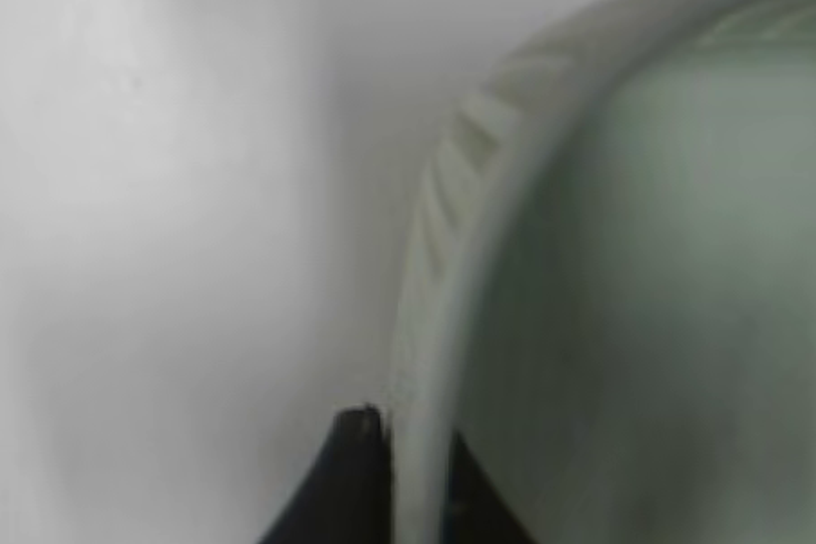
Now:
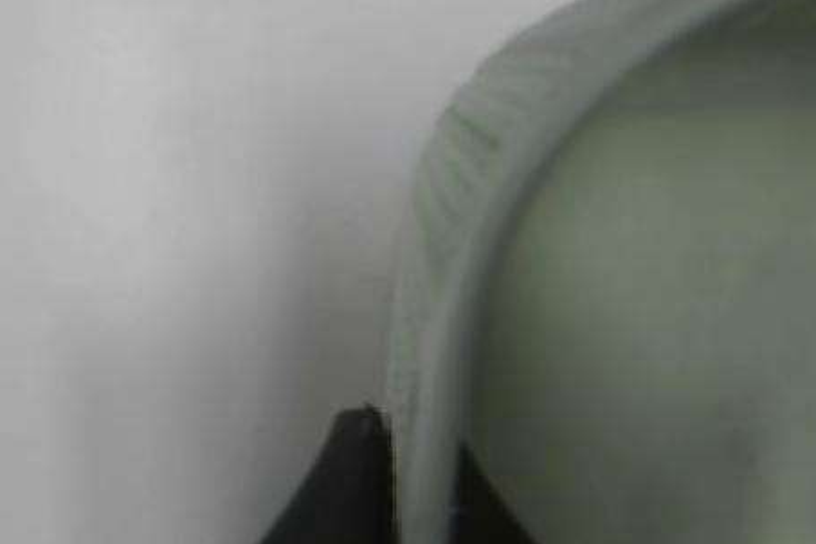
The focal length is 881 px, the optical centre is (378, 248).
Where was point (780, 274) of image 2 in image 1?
out of view
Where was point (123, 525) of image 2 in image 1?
out of view
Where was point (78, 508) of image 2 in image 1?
out of view
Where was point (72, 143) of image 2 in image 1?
out of view
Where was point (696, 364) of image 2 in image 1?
out of view
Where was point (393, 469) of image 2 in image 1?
on the gripper
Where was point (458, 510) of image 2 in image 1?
on the gripper
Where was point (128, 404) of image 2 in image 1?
out of view
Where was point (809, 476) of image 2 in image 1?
out of view
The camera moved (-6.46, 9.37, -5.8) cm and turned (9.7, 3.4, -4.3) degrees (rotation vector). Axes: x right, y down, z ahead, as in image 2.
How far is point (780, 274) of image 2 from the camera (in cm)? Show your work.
Match in image 1: out of view, so can't triangulate
Depth ≈ 17.3 cm
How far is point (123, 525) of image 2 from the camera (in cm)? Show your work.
Match in image 1: out of view, so can't triangulate
Depth ≈ 21.7 cm
